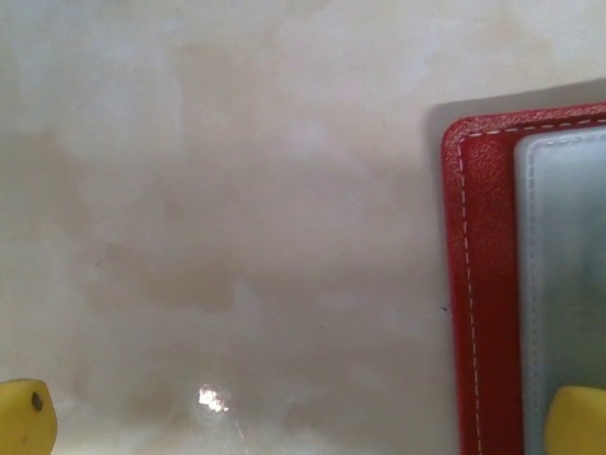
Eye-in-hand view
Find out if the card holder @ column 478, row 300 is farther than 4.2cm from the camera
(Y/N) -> Y
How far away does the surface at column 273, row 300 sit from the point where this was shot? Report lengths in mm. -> Approximately 103mm.
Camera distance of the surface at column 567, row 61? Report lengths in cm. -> 9.2cm.
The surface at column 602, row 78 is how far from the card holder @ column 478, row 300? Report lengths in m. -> Looks like 0.047m.
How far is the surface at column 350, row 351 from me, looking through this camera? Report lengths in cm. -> Approximately 10.3cm.
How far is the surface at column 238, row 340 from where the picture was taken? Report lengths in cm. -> It's roughly 10.4cm from the lens.
